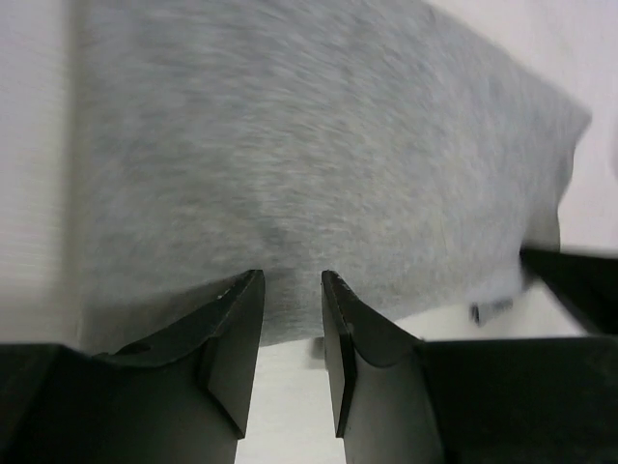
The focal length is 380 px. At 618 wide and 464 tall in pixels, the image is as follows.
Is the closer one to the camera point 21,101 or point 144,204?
point 21,101

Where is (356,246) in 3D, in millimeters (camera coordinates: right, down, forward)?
(27, 4, 186)

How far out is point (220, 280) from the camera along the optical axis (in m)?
0.143

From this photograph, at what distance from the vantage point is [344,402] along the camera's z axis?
0.083 metres

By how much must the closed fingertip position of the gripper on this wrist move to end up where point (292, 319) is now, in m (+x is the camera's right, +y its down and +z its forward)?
(0.000, 0.020, 0.020)

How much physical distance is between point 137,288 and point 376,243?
0.117 metres

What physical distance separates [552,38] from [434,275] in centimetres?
22.5

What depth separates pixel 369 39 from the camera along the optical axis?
17.0 centimetres

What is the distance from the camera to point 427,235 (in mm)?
220

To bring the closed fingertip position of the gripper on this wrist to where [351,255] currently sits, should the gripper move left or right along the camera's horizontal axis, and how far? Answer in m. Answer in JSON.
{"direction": "right", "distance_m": 0.029}

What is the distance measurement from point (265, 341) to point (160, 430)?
0.107 metres

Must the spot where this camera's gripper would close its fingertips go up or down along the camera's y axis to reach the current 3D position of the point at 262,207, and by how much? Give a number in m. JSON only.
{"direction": "up", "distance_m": 0.028}

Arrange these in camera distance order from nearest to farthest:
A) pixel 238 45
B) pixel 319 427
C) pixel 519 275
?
pixel 238 45 < pixel 319 427 < pixel 519 275

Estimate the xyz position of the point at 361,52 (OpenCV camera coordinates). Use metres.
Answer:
(0.027, -0.083, 0.169)

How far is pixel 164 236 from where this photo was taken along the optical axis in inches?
5.00

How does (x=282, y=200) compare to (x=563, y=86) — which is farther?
(x=563, y=86)

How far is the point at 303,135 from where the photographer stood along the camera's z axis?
6.16 inches

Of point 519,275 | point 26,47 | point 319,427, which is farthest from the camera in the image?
point 519,275

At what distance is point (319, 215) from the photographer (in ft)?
0.551

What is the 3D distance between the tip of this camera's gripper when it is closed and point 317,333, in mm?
45

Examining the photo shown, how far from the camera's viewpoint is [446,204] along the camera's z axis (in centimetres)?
22.8

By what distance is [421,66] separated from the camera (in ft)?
0.640

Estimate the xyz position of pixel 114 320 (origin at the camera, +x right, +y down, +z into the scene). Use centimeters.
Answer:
(-6.1, 2.7, 12.2)

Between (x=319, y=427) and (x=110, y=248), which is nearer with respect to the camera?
(x=110, y=248)

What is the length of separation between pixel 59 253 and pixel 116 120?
0.142ft

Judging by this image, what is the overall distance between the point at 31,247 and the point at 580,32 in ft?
1.422
